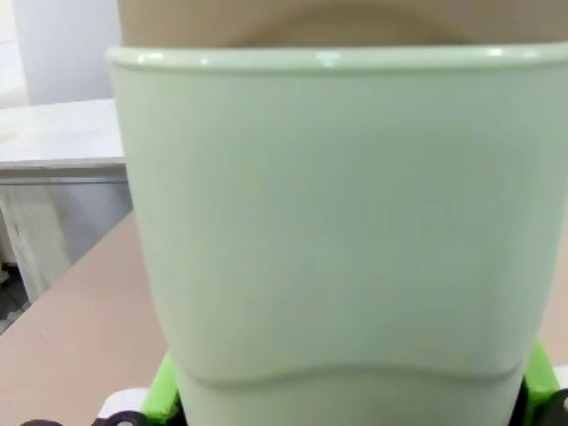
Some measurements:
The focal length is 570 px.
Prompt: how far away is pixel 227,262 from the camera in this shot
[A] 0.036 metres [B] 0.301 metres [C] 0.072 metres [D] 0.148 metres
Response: C

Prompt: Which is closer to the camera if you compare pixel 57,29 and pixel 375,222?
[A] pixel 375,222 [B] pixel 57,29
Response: A

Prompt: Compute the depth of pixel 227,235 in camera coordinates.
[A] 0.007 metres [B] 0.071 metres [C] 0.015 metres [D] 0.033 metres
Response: B

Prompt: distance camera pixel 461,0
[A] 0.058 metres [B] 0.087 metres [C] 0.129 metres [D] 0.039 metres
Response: A

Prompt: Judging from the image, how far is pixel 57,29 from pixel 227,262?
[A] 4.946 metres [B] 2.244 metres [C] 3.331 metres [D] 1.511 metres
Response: B

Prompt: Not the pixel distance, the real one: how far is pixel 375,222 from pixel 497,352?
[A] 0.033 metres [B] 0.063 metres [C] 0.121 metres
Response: A

